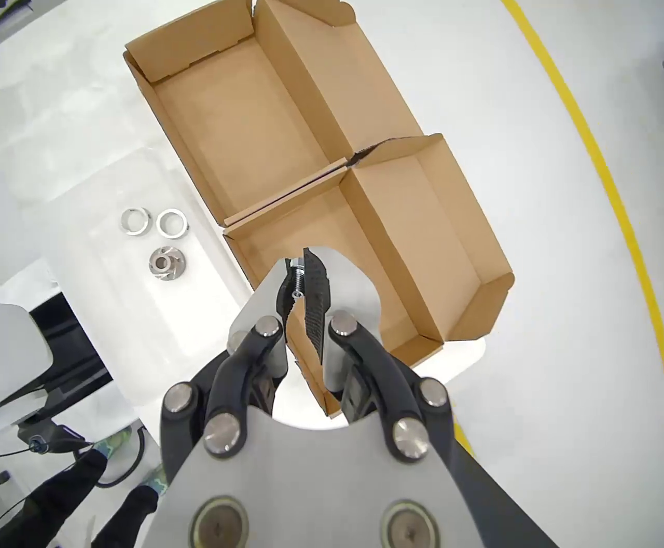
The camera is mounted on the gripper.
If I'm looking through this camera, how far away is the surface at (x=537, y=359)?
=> 47.9 inches
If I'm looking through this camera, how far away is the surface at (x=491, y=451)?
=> 48.1 inches
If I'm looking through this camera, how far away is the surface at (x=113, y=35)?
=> 15.8 inches
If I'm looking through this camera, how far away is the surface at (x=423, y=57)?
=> 46.1 inches
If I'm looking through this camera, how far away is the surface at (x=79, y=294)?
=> 15.6 inches
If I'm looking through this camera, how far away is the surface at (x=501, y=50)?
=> 47.2 inches
